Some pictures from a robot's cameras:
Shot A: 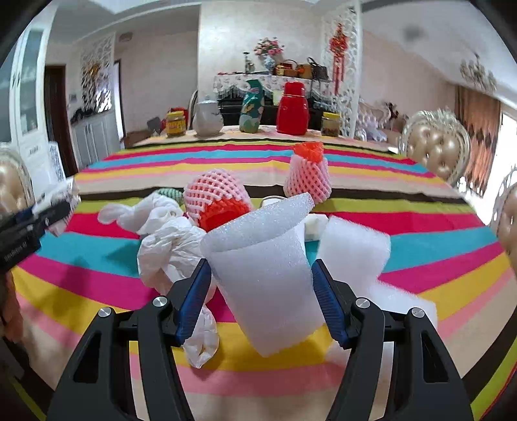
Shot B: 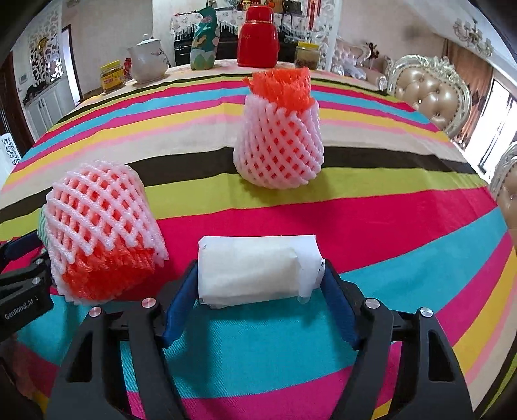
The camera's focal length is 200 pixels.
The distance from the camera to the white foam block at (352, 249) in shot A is 5 inches.
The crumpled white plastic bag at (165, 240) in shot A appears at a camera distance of 6 inches.
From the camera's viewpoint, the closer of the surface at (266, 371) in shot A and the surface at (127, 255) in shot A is the surface at (266, 371) in shot A.
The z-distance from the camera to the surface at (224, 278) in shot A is 4 inches.
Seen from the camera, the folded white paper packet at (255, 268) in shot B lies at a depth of 4 inches.
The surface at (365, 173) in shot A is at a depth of 18 inches.
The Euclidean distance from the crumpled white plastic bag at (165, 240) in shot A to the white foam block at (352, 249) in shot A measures 6 inches.
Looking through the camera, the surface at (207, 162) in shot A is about 19 inches away.
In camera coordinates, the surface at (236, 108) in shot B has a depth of 11 inches.
